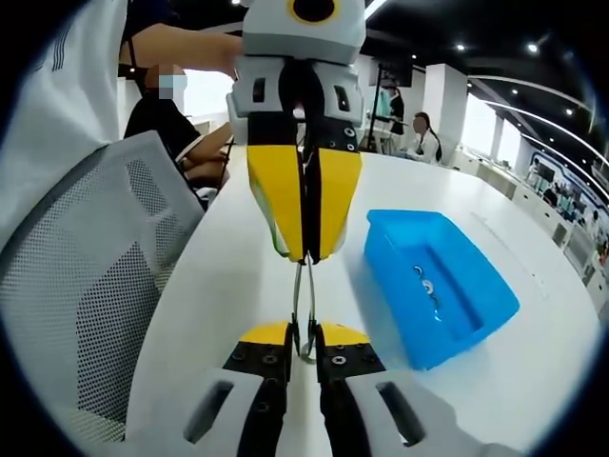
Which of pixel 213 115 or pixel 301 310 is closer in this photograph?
pixel 301 310

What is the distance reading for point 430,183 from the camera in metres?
0.504

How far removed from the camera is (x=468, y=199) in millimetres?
445

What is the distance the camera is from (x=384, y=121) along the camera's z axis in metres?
1.585

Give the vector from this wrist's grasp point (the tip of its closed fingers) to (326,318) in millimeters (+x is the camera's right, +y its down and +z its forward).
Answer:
(14, 11, 34)

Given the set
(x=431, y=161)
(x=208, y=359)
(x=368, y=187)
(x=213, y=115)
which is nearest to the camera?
(x=208, y=359)

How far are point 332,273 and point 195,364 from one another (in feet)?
0.511

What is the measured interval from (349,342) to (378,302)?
10.5 cm

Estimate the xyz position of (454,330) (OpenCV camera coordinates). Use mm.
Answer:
(145, 96, 139)

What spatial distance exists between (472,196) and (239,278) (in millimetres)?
689

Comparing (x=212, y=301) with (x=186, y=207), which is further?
(x=186, y=207)

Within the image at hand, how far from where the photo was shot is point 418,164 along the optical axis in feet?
2.301

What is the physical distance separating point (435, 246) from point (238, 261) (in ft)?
0.820

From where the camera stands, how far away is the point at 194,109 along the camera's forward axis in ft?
11.048

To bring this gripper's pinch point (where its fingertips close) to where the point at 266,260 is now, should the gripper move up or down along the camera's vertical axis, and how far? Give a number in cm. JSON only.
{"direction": "up", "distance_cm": 3.2}

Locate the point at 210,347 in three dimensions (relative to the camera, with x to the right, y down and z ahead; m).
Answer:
(-0.074, 0.090, 0.125)

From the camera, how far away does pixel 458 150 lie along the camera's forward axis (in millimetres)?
2428

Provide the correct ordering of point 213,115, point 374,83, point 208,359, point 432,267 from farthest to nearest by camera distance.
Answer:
point 213,115, point 374,83, point 432,267, point 208,359

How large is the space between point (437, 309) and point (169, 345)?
0.249 metres

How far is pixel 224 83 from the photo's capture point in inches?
122.50

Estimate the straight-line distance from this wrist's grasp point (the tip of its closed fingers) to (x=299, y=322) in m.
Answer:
0.034

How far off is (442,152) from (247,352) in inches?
98.67

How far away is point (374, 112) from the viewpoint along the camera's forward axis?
1.538 meters

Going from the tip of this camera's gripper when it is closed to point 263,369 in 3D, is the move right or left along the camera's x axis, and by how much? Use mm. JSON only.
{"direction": "left", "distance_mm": 20}

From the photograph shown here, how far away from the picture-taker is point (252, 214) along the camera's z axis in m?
0.289

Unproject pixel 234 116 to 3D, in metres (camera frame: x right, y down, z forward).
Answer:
(-0.035, -0.056, 0.081)

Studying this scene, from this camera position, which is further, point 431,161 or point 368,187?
point 431,161
